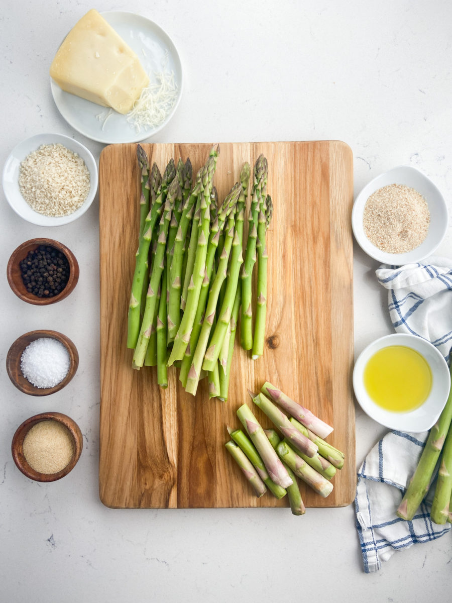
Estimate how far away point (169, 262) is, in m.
0.51
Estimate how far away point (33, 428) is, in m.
0.52
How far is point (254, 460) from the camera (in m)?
0.52
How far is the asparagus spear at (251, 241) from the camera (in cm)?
50.9
